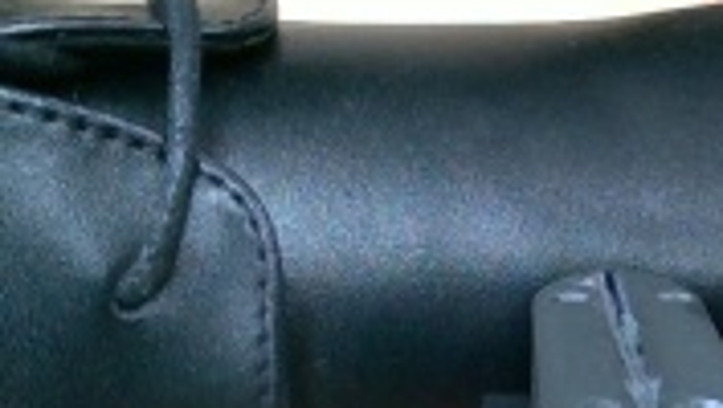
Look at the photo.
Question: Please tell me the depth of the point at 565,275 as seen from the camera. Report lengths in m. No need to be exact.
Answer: around 0.10 m

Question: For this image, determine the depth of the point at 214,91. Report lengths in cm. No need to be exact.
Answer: around 10 cm

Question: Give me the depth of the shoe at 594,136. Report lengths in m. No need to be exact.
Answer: around 0.10 m

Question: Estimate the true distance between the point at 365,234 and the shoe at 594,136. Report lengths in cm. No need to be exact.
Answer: around 3 cm

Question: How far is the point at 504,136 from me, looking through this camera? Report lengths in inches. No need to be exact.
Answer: around 4 in

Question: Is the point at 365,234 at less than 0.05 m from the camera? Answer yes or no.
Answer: no

